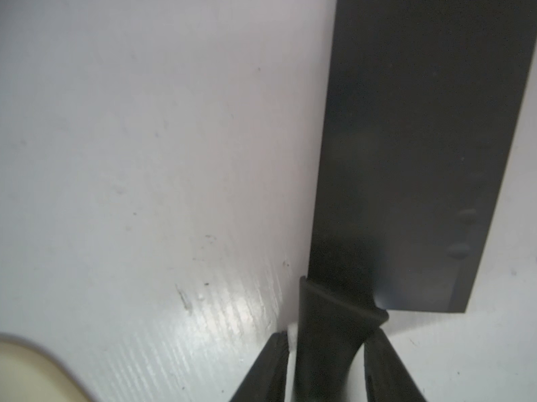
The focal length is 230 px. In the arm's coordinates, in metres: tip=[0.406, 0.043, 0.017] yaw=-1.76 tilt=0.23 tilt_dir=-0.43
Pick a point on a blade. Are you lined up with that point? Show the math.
Blade: pixel (431, 60)
Going straight down, the gripper lands at: (311, 335)
Offset right in the picture: about 0.037 m
Offset up in the picture: about 0.097 m
Picture right, in the arm's axes = (cos(yaw), sin(yaw)) = (cos(-1.76), sin(-1.76)) = (-0.188, -0.982)
Picture up, in the arm's axes = (-sin(yaw), cos(yaw)) = (0.982, -0.188)
Move = offset right * picture right + offset up * picture up = 0.037 * (-0.188, -0.982) + 0.097 * (0.982, -0.188) = (0.088, -0.055) m
Goal = tip + move = (0.406, 0.043) + (0.088, -0.055) = (0.494, -0.012) m
Length of the move = sqrt(0.088^2 + (-0.055)^2) = 0.104 m
Lined up (within 0.02 m)? 0.104 >= 0.02, so no
